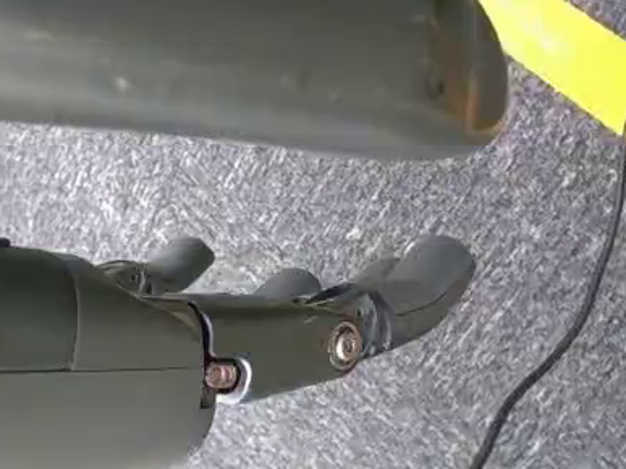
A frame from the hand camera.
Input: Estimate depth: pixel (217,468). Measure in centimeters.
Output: 78.8
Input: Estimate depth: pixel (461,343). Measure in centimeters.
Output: 60.1
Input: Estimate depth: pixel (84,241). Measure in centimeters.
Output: 84.9
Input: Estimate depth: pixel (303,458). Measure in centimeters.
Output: 71.5
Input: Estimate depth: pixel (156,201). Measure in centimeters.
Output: 77.0
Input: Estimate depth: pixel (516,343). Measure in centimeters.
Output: 57.5
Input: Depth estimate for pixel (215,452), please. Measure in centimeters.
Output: 78.1
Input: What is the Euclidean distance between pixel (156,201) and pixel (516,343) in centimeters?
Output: 40.9
